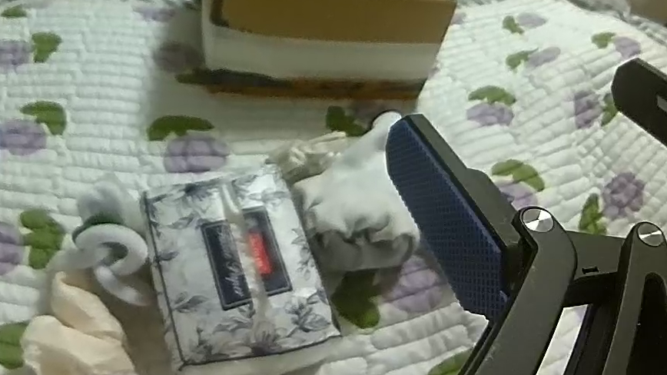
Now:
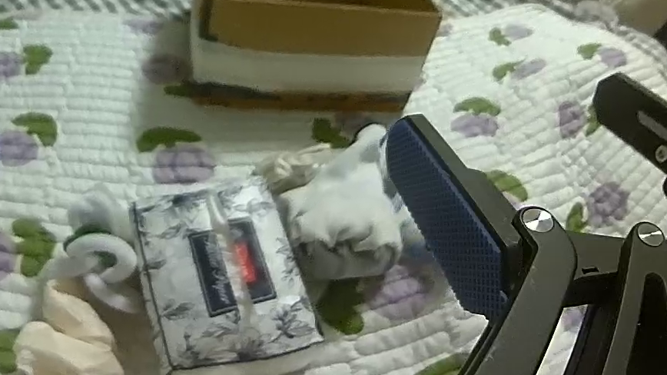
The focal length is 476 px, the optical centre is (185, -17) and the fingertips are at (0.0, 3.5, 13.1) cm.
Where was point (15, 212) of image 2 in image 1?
[24, 203]
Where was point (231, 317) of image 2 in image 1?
[245, 310]
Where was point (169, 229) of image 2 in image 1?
[181, 219]
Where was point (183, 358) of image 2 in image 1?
[195, 353]
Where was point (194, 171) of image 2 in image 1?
[206, 160]
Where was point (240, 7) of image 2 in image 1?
out of view
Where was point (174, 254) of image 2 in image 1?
[186, 245]
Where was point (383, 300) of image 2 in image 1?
[399, 292]
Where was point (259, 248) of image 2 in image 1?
[274, 239]
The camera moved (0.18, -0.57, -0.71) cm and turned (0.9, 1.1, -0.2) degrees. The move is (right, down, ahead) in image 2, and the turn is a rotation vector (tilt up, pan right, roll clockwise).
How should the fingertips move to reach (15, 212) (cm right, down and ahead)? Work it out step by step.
Match in image 1: (24, 203)
Lens distortion: too large to triangulate
Estimated depth ≈ 29.6 cm
Right of the camera ≈ -12.2 cm
Down from the camera ≈ 16.4 cm
From the fingertips = (right, down, depth) - fingertips = (-12.2, 16.4, 29.6) - (0.0, 3.5, 13.1) = (-12.2, 12.9, 16.5) cm
Between the fingers? no
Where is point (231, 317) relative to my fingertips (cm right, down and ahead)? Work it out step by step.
Match in image 1: (245, 310)
Lens distortion: too large to triangulate
Estimated depth ≈ 19.0 cm
Right of the camera ≈ 2.2 cm
Down from the camera ≈ 16.3 cm
From the fingertips = (right, down, depth) - fingertips = (2.2, 16.3, 19.0) - (0.0, 3.5, 13.1) = (2.2, 12.8, 5.9) cm
Between the fingers? no
